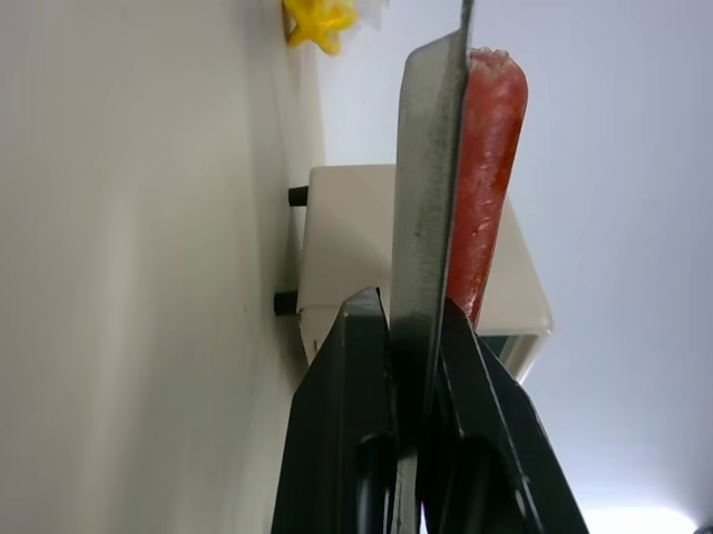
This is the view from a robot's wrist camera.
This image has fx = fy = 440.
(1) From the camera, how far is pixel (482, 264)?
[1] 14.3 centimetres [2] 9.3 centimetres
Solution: [2]
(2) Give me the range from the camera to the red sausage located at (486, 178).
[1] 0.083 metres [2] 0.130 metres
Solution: [1]
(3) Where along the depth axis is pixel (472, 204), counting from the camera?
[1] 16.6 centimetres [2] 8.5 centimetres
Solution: [2]
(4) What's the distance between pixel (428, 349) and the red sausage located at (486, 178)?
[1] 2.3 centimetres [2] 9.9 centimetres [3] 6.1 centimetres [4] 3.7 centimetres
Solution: [4]
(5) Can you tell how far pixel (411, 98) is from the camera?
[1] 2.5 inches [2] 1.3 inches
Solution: [1]
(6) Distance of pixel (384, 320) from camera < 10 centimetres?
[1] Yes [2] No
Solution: [1]
